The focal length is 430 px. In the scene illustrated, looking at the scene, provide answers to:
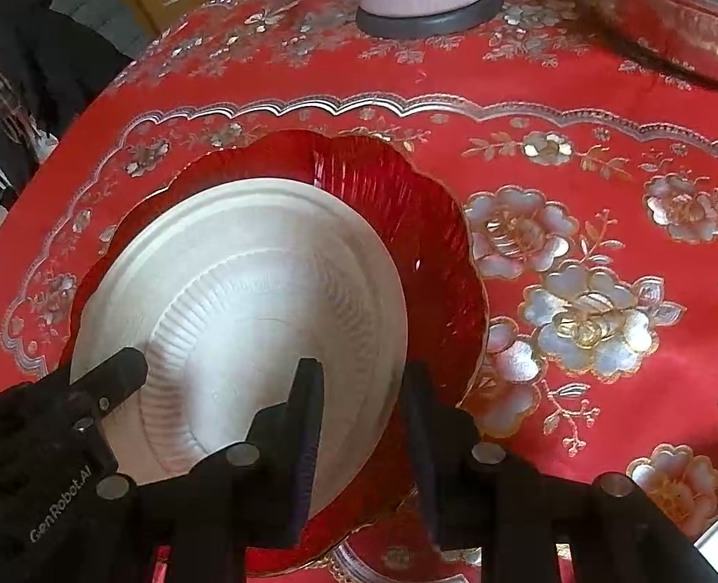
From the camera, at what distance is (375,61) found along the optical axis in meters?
0.306

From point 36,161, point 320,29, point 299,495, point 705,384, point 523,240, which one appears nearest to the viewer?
point 299,495

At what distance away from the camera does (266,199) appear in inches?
6.71

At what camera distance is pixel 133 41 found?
7.806ft

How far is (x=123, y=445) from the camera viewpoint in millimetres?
155

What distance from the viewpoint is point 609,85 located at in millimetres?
229

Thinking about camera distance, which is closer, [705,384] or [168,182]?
[705,384]

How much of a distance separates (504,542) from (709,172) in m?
0.240

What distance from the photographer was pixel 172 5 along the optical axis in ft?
2.971

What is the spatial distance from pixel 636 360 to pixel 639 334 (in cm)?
1.2

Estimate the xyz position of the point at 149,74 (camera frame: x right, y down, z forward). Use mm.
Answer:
(-267, -271, 449)

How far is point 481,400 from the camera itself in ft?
0.554

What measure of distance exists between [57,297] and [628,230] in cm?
38.9

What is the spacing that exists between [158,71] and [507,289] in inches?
19.18

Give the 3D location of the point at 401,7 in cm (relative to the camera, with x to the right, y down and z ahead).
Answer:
(3.5, -23.0, 29.5)

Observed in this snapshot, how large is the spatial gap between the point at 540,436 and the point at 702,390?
77 mm

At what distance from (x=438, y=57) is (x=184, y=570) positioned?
333mm

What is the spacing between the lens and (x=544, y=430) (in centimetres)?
15.4

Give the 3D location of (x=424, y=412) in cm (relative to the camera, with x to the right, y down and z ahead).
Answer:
(1.5, 2.8, 9.7)

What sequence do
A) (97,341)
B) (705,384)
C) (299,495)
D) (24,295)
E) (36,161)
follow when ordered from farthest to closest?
1. (36,161)
2. (24,295)
3. (97,341)
4. (705,384)
5. (299,495)

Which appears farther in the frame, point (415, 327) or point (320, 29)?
point (320, 29)

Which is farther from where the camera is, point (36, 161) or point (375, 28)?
point (36, 161)

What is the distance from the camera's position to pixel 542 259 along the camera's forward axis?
0.189 meters
